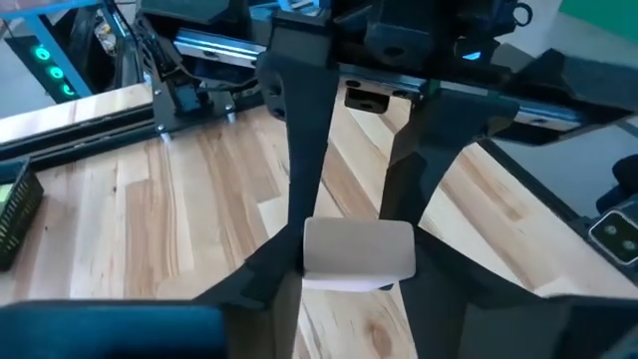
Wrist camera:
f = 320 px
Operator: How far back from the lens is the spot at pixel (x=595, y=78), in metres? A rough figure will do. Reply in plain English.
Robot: The depth is 0.12 meters.
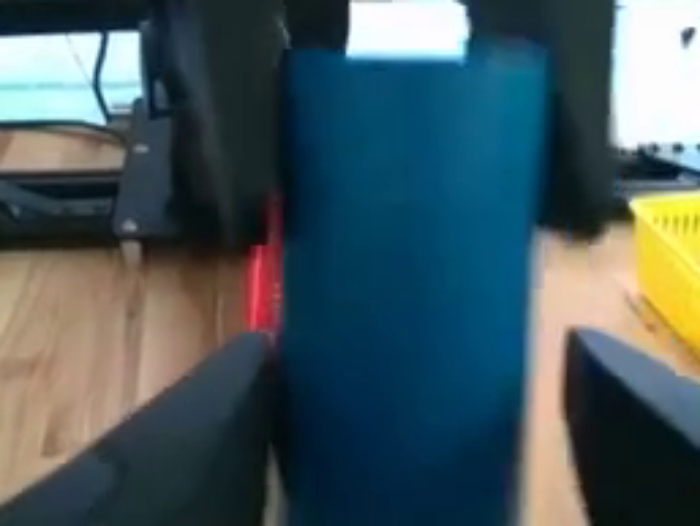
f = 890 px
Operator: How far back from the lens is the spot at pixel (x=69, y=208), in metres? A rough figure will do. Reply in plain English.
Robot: The depth is 0.57 meters.
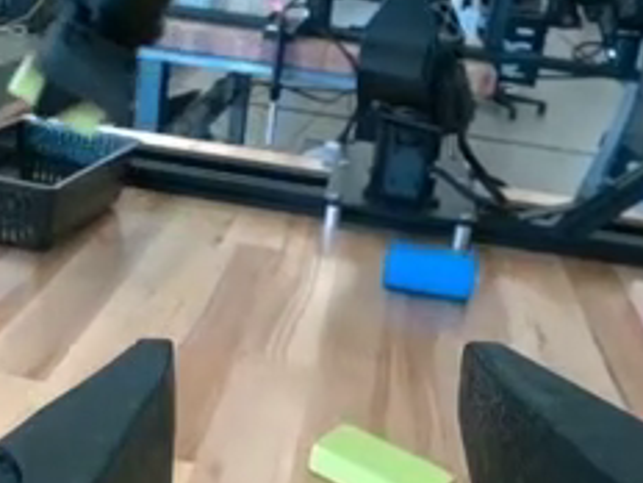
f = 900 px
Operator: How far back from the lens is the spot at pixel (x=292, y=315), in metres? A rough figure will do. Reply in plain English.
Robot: The depth is 0.59 meters.
